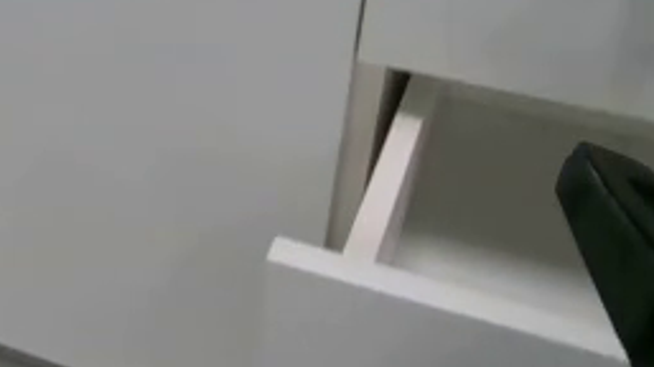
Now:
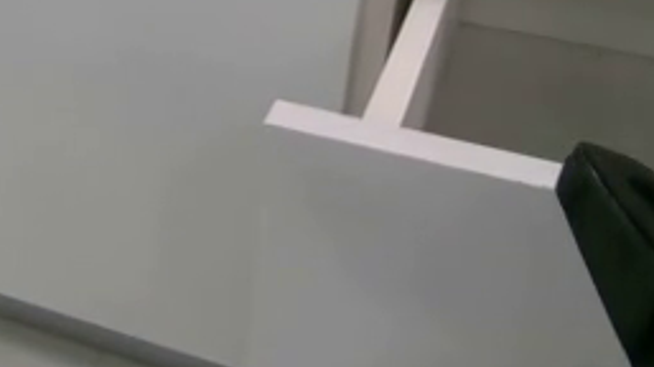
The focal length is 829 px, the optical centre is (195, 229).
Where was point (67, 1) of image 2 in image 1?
[79, 107]
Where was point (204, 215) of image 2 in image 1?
[203, 292]
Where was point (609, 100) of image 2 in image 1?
hidden
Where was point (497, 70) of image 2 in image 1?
[471, 158]
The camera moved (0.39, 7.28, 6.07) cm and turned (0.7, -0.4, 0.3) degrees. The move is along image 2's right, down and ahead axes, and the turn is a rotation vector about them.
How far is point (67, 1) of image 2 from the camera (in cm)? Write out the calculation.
Match in image 1: (79, 107)
Lens distortion: small
Without the rotation = (79, 107) rotated by (-0.7, 0.4, -0.3) degrees = (84, 118)
Parallax in y = 118 - 1 = 117 px
Pixels from centre = 118 - 229 = -111 px
Depth = (focal length * move down - pixels from centre * move ahead) / parallax = (829 * 7.28 - (-111) * 6.07) / 117 = (6035.12 - (-673.77)) / 117 = 6708.89 / 117 = 57.3 cm
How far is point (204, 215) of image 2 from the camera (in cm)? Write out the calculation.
Match in image 1: (203, 292)
Lens distortion: small
Without the rotation = (203, 292) rotated by (-0.7, 0.4, -0.3) degrees = (209, 302)
Parallax in y = 302 - 215 = 87 px
Pixels from centre = 302 - 229 = 73 px
Depth = (focal length * move down - pixels from centre * move ahead) / parallax = (829 * 7.28 - 73 * 6.07) / 87 = (6035.12 - 443.11) / 87 = 5592.01 / 87 = 64.3 cm
